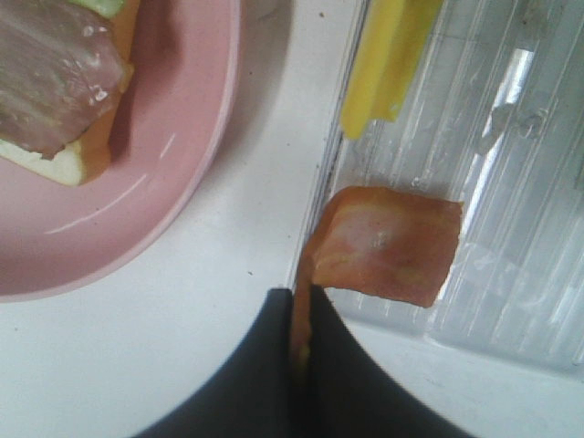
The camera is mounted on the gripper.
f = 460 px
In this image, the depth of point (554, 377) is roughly 19.0 centimetres.
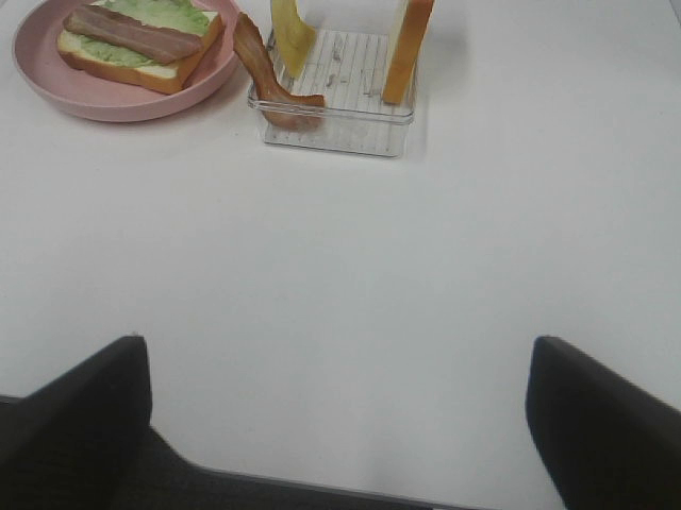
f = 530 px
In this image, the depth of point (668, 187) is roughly 42.9 centimetres.
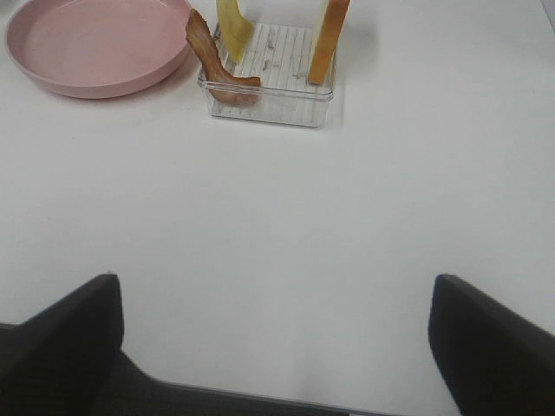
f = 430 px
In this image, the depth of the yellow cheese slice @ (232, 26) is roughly 48.6 centimetres.
